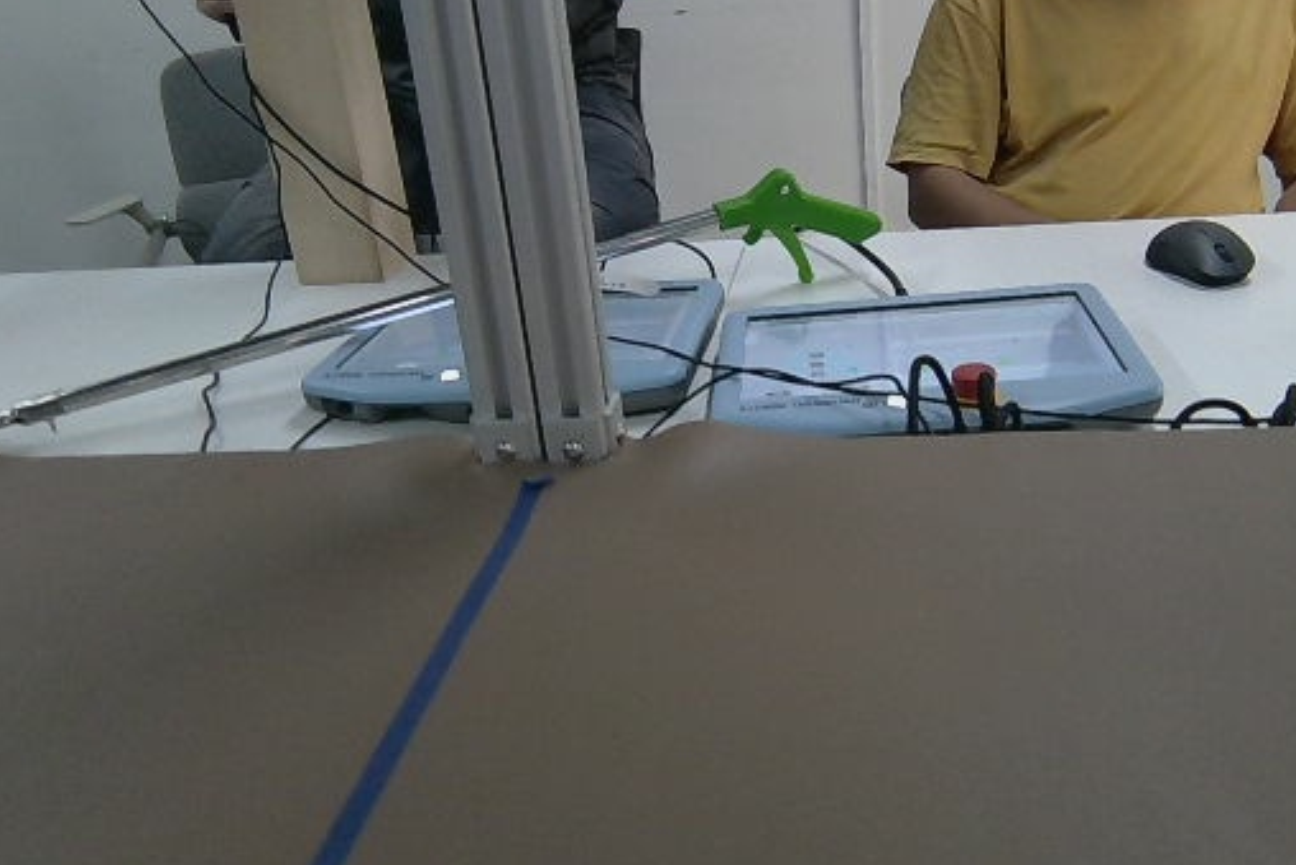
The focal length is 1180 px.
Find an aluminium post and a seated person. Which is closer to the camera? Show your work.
Aluminium post: at (491, 108), depth ≈ 49.5 cm
Seated person: at (1139, 3), depth ≈ 141.1 cm
Comparison: 49.5 < 141.1
Answer: aluminium post
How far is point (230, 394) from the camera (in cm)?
94.9
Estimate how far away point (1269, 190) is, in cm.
161.8
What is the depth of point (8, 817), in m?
0.370
